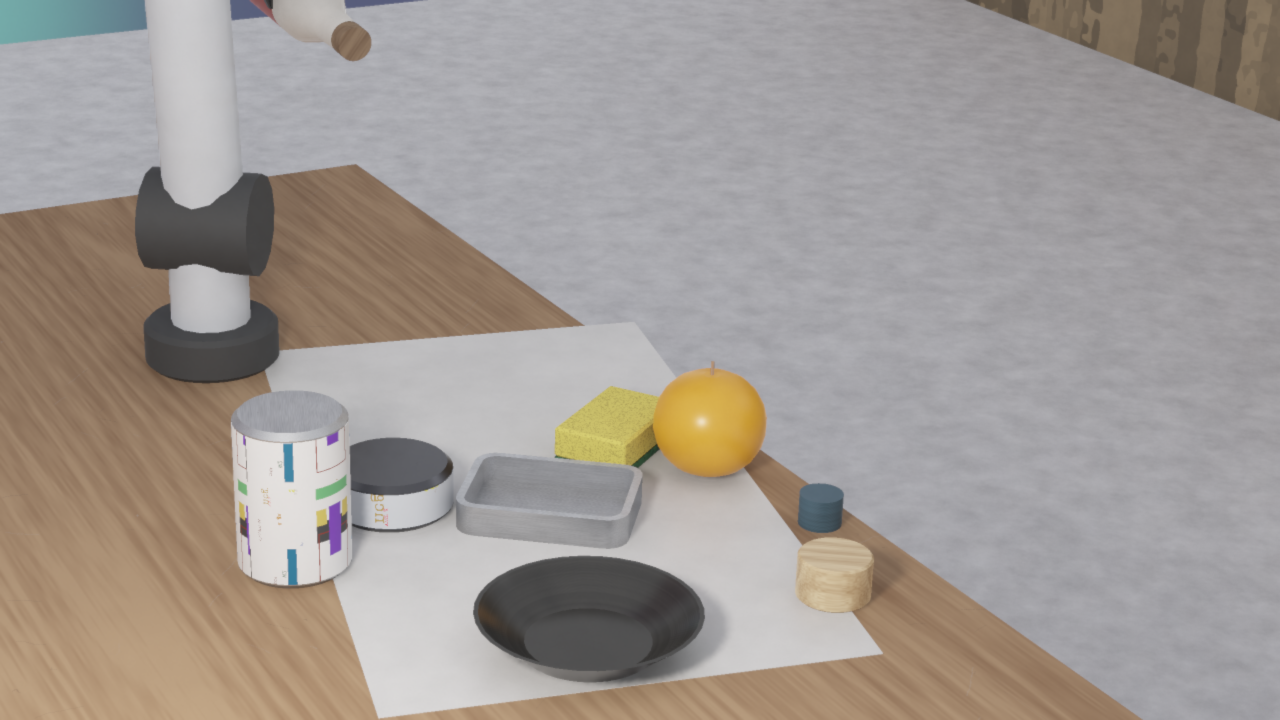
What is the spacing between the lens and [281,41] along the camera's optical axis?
19.151ft

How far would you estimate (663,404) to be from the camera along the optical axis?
5.063 feet

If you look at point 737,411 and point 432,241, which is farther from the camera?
point 432,241

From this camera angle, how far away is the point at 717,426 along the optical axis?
1521 mm

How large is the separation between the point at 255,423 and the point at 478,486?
0.685ft

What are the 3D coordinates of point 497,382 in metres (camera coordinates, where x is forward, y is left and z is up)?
(1.709, 0.112, -0.018)

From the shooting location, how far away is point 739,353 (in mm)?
3945

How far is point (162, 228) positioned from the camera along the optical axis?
5.425 ft

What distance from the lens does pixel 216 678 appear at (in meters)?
1.29

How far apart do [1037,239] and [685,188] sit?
78.1cm

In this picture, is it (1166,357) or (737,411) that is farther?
(1166,357)

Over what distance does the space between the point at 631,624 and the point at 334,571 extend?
199 mm

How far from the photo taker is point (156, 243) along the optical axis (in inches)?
65.31

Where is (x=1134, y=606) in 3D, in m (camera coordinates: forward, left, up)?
(3.126, -0.710, -0.354)

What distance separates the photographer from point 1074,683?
1319mm

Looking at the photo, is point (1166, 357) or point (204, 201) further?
point (1166, 357)

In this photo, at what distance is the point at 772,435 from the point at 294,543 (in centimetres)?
228.7
